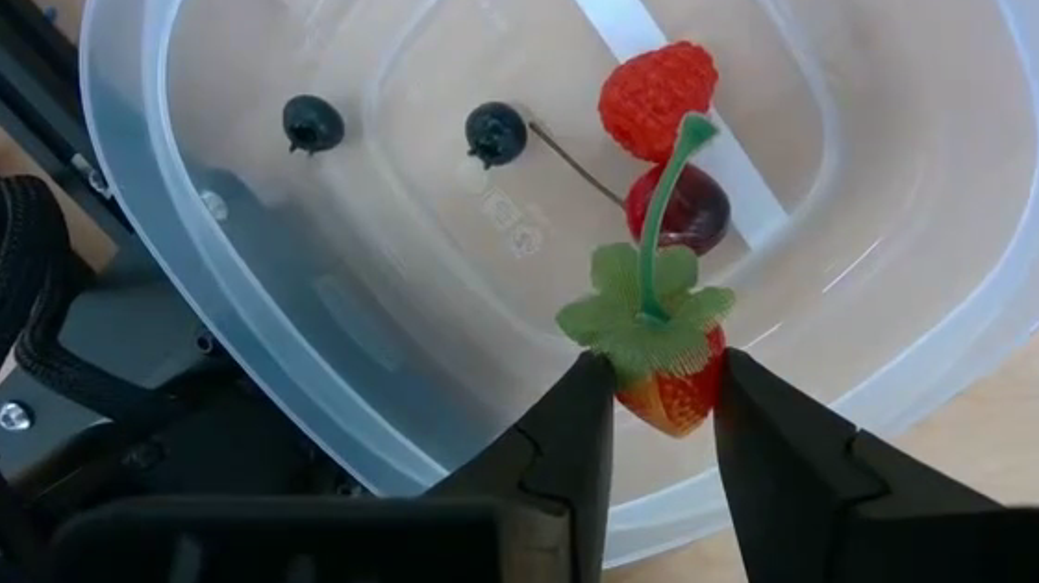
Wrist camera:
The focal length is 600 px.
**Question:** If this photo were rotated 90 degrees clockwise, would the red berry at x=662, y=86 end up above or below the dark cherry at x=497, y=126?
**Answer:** below

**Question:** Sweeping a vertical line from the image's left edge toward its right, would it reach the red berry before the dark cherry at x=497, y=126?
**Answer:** no

